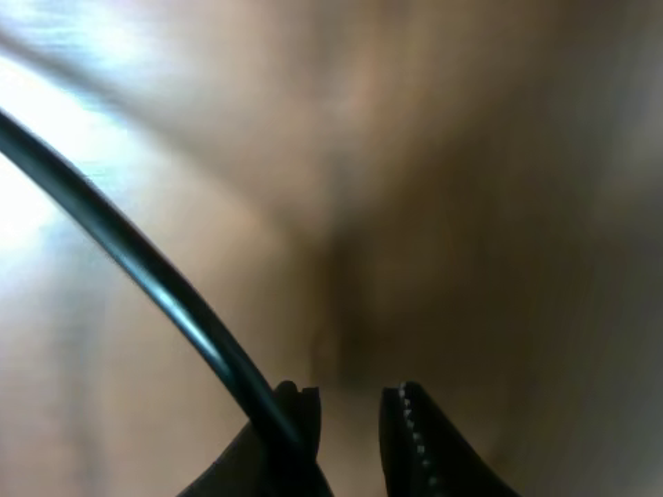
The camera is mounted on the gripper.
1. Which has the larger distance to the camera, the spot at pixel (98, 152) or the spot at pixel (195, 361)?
the spot at pixel (195, 361)
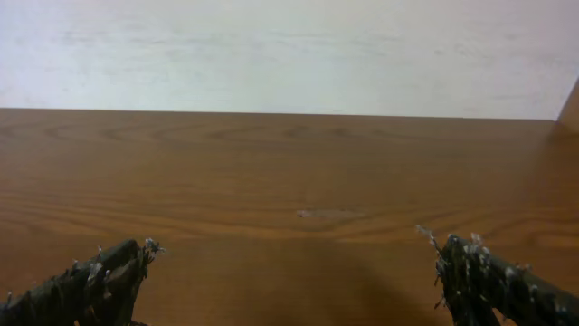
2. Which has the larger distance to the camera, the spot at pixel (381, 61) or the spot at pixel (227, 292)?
the spot at pixel (381, 61)
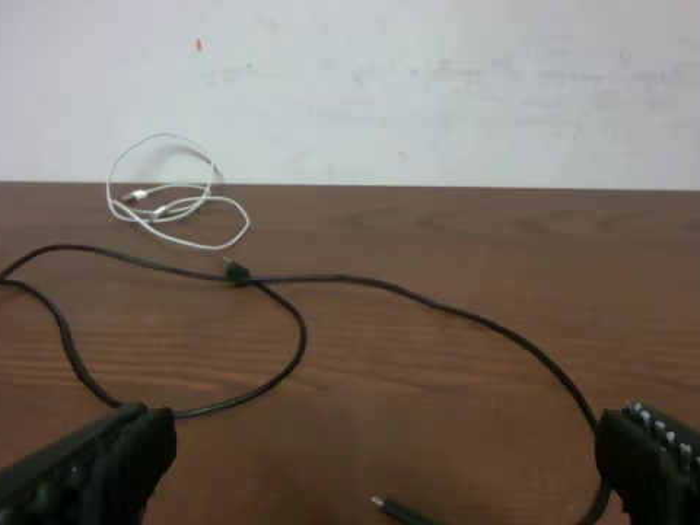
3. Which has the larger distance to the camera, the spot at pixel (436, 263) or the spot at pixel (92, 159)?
the spot at pixel (92, 159)
